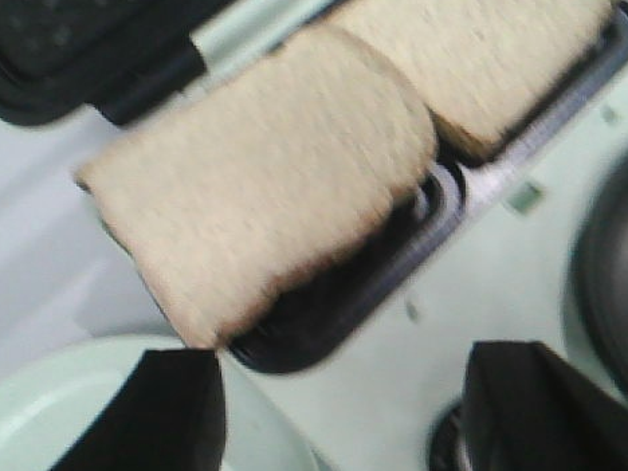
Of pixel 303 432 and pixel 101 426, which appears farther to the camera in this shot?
pixel 303 432

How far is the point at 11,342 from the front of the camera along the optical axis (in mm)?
337

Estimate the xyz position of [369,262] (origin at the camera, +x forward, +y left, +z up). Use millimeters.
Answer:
(271, -23, -11)

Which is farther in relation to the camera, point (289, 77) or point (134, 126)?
point (134, 126)

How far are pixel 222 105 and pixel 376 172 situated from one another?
7.6 centimetres

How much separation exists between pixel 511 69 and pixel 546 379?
214 mm

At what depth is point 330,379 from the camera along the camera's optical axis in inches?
10.03

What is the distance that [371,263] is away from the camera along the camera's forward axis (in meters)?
0.27

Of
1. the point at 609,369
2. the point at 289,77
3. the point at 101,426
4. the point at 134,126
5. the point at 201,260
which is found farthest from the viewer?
the point at 134,126

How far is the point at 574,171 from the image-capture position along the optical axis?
0.28 metres

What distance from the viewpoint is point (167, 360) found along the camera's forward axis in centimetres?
11.1

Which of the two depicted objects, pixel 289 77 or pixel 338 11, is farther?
pixel 338 11

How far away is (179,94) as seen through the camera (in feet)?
1.04

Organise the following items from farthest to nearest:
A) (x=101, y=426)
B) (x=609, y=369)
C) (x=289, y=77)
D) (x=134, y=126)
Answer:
1. (x=134, y=126)
2. (x=289, y=77)
3. (x=609, y=369)
4. (x=101, y=426)

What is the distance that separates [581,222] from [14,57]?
234 millimetres

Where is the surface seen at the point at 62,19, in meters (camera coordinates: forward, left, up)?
(0.265, 0.100, 0.086)

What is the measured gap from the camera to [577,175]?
0.28 metres

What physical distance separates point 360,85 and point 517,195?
0.08 m

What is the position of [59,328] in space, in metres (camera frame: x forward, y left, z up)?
(0.337, 0.127, -0.046)

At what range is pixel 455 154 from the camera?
288 millimetres

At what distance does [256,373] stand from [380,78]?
0.13 meters

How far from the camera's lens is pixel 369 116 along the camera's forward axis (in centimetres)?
26.9

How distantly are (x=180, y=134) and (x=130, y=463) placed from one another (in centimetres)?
21.5
